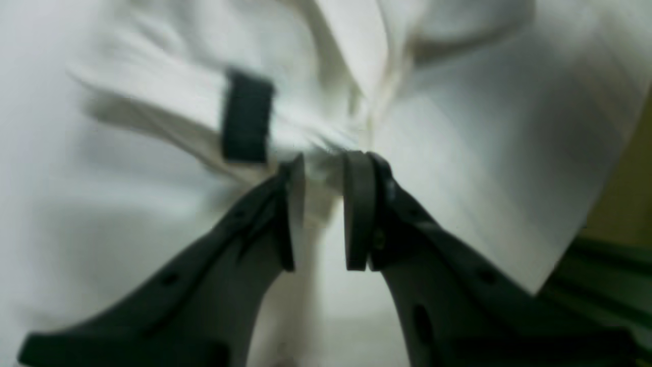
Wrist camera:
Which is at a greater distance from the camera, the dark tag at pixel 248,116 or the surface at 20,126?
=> the surface at 20,126
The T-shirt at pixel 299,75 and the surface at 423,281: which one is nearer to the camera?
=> the surface at 423,281
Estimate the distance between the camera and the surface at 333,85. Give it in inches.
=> 4.9 inches
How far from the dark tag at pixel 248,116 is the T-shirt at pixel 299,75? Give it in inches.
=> 1.2 inches
